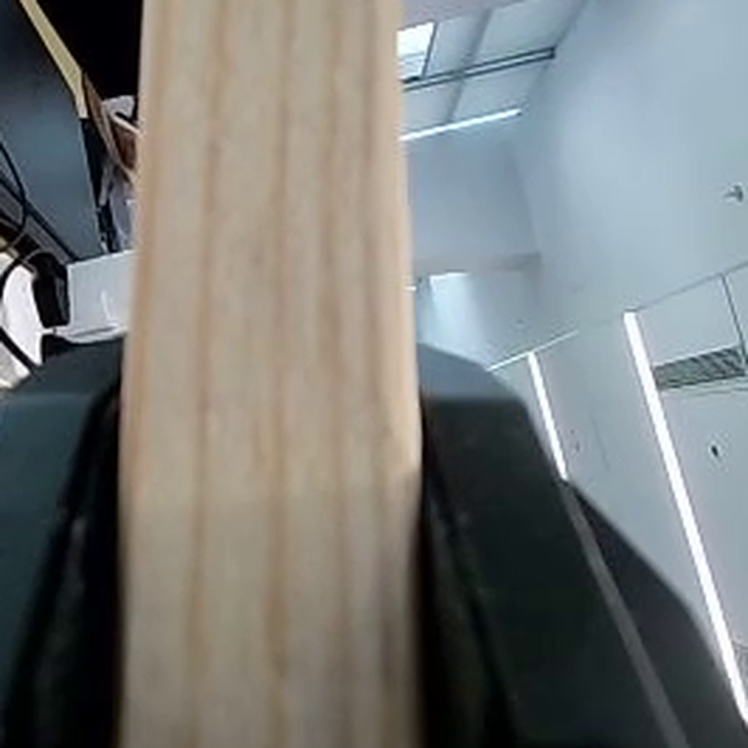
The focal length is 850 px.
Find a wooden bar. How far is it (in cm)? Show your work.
Pixel: (268, 434)
Edges: (142, 250), (403, 250)
Size in pixels = 403 - 142 = 261 px
Physical size ≈ 2.3 cm
Depth = focal length × physical size / size in pixels = 850 × 2.3 / 261 = 7.5 cm
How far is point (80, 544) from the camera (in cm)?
6.6
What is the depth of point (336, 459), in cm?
7.0
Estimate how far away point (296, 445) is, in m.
0.071
